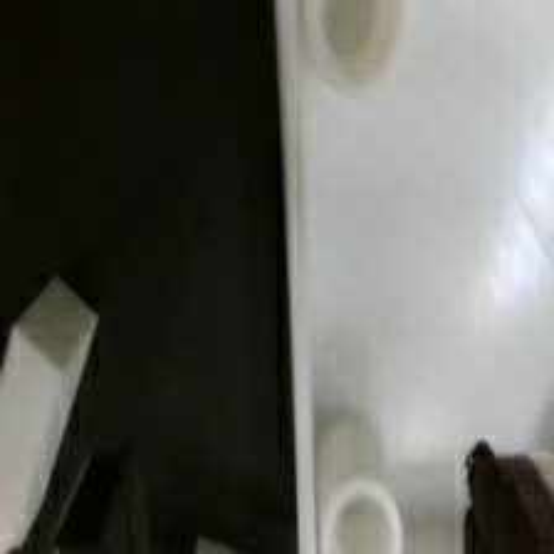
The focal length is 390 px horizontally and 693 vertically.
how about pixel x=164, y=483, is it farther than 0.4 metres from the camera no
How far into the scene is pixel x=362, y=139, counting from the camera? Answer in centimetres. I'd estimate 15.7 centimetres.
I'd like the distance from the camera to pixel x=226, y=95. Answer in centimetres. 15.5 centimetres or so.
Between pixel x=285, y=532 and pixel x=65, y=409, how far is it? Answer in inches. It comes to 4.2 inches.
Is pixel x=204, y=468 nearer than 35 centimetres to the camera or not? yes
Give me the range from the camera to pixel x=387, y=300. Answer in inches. Maybe 6.7 inches.
